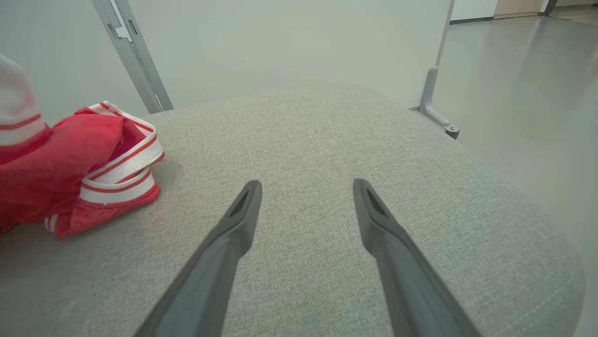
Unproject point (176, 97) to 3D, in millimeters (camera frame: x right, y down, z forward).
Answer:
(-328, -188, 615)

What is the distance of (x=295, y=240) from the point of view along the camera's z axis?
0.615ft

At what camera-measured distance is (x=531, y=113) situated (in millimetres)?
1299

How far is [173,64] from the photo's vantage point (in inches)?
22.44

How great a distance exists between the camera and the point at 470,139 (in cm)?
116.4

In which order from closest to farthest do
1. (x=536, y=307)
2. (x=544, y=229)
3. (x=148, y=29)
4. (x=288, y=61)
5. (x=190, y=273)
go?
(x=190, y=273) → (x=536, y=307) → (x=544, y=229) → (x=148, y=29) → (x=288, y=61)

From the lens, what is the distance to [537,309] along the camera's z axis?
0.475ft

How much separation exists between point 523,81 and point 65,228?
2435 mm

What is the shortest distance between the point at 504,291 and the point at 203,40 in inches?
26.92

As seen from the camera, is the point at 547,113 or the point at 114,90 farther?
the point at 547,113

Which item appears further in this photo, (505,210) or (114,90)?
(114,90)

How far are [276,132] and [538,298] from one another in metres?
0.286

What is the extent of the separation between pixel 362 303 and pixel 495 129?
1527 mm

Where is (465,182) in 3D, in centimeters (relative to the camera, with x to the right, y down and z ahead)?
(16.8, 1.5, 22.6)

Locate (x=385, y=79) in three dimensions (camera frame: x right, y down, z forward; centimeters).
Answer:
(30.4, -30.6, 79.3)

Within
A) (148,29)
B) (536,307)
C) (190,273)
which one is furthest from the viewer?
(148,29)

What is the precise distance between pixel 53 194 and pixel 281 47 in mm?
586

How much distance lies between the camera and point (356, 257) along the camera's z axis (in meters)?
0.175

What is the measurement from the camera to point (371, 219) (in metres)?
0.086

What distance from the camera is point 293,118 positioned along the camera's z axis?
0.333 m

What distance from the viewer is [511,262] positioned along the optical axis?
0.167 m

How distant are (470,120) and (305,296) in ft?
5.086

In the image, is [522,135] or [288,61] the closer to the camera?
[288,61]
